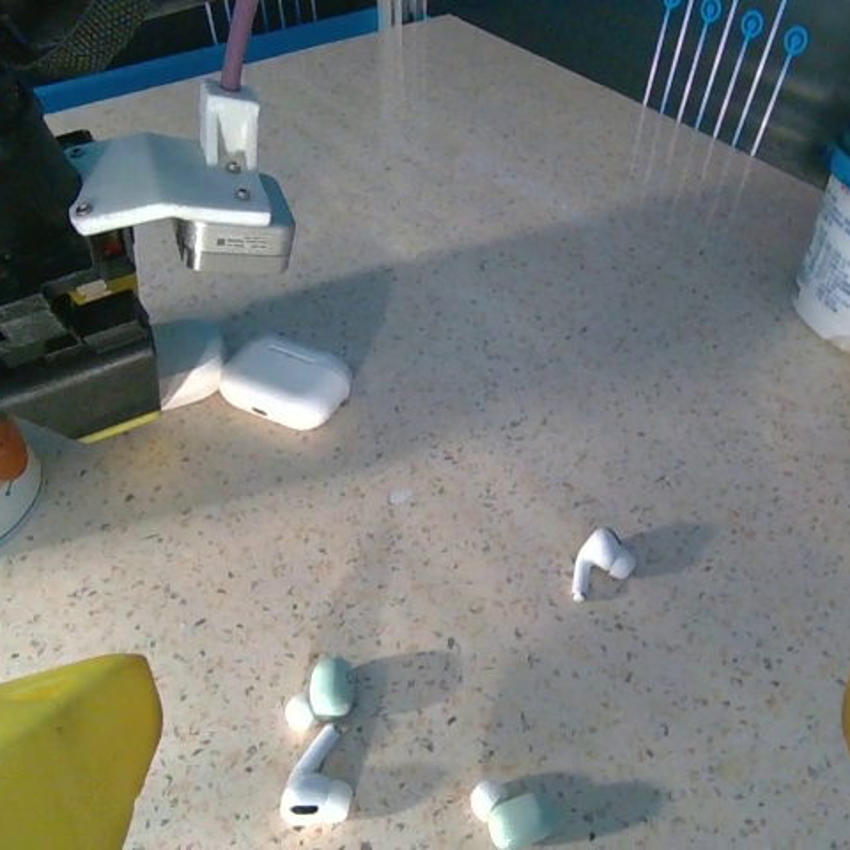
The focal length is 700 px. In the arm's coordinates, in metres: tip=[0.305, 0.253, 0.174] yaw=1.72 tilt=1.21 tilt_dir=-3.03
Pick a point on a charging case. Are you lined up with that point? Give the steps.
Charging case: pixel (284, 381)
Spot straight below the gripper: below the image
Error right in the image ≈ -0.088 m
Error up in the image ≈ 0.202 m
Image right, in the arm's axes = (cos(yaw), sin(yaw)) = (cos(1.72), sin(1.72)) = (-0.149, 0.989)
Image up, in the arm's axes = (-sin(yaw), cos(yaw)) = (-0.989, -0.149)
Move = error right × image right + error up × image up = -0.088 × (-0.149, 0.989) + 0.202 × (-0.989, -0.149) = (-0.187, -0.117) m
Target = tip + move = (0.305, 0.253) + (-0.187, -0.117) = (0.118, 0.136) m
Length of the move = √((-0.187)² + (-0.117)²) = 0.221 m
Lined up (within 0.02 m)? 0.221 ≥ 0.02, so no
